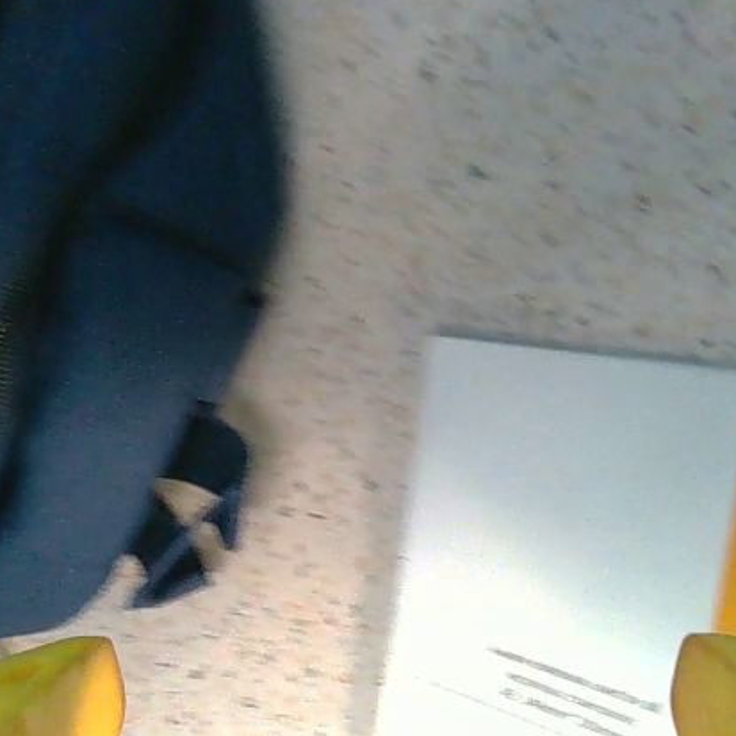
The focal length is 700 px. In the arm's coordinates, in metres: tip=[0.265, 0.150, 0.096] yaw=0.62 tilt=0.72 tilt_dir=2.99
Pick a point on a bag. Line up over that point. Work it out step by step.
Bag: at (49, 159)
Where the gripper would land: (584, 567)
Gap right in the picture ~ -0.110 m
Gap up in the picture ~ 0.099 m
Picture right, in the arm's axes = (cos(yaw), sin(yaw)) = (cos(0.62), sin(0.62)) = (0.814, 0.581)
Picture up, in the arm's axes = (-sin(yaw), cos(yaw)) = (-0.581, 0.814)
Move = gap right * picture right + gap up * picture up = -0.110 * (0.814, 0.581) + 0.099 * (-0.581, 0.814) = (-0.147, 0.017) m
Target = tip + move = (0.265, 0.150) + (-0.147, 0.017) = (0.118, 0.167) m
Distance to move = sqrt((-0.147)**2 + 0.017**2) = 0.148 m
Lined up before moving (within 0.02 m)? 0.148 >= 0.02, so no
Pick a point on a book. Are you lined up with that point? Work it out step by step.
Book: at (610, 507)
Where the gripper would land: (584, 567)
Gap right in the picture ~ 0.005 m
Gap up in the picture ~ 0.015 m
Picture right, in the arm's axes = (cos(yaw), sin(yaw)) = (cos(0.62), sin(0.62)) = (0.814, 0.581)
Picture up, in the arm's axes = (-sin(yaw), cos(yaw)) = (-0.581, 0.814)
Move = gap right * picture right + gap up * picture up = 0.005 * (0.814, 0.581) + 0.015 * (-0.581, 0.814) = (-0.005, 0.015) m
Target = tip + move = (0.265, 0.150) + (-0.005, 0.015) = (0.260, 0.165) m
Distance to move = sqrt((-0.005)**2 + 0.015**2) = 0.016 m
Lined up (within 0.02 m)? 0.016 < 0.02, so yes
